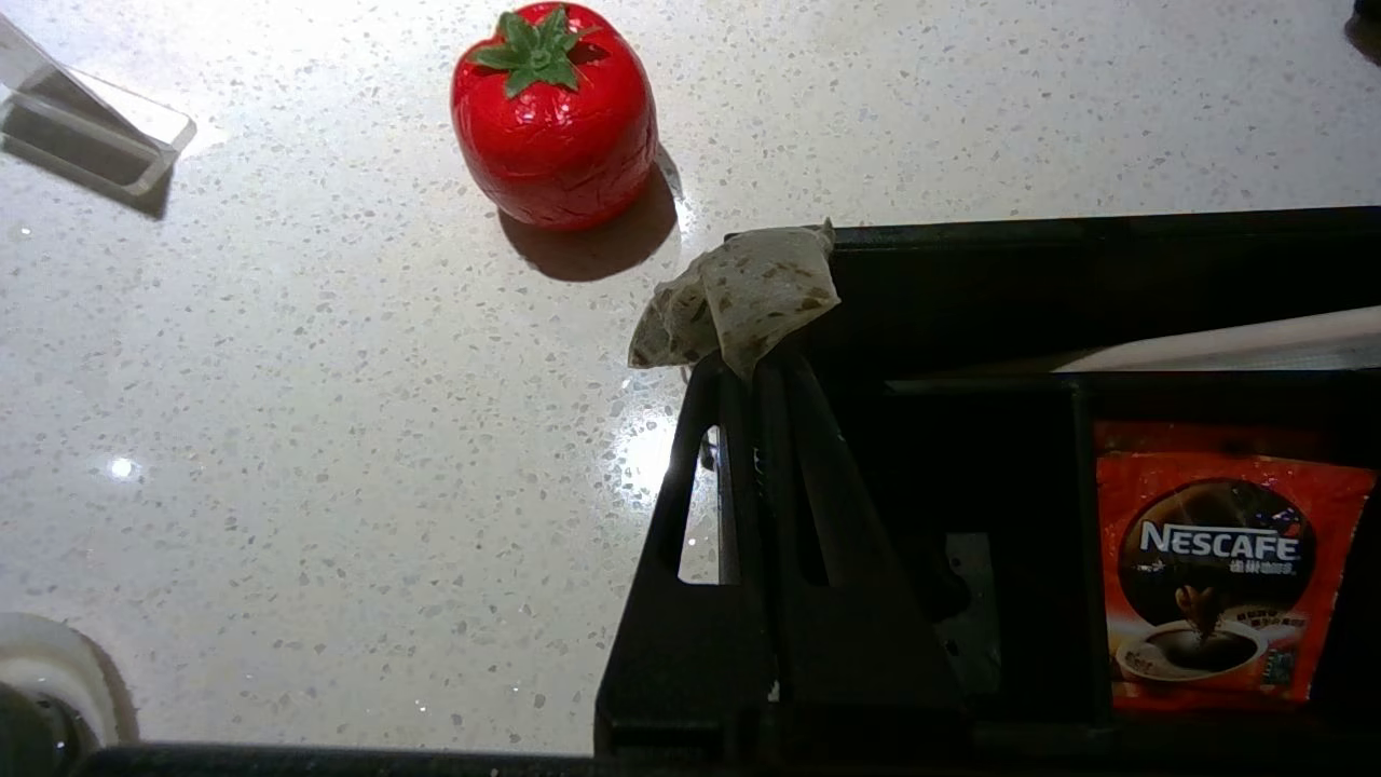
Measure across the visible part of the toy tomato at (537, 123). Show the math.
True size: about 6.9 cm
Endpoints: (461, 148), (651, 87)
Size in pixels = sqrt((651 - 461)^2 + (148 - 87)^2) = 200 px
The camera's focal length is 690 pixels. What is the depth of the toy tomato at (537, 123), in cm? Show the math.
Distance from the camera = focal length * true size / size in pixels = 690 * 6.9 / 200 = 23.8 cm
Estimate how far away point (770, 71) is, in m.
0.296
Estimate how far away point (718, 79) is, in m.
0.298
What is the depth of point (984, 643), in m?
0.203
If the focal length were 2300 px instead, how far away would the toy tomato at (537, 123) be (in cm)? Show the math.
Distance from the camera = focal length * true size / size in pixels = 2300 * 6.9 / 200 = 79.3 cm
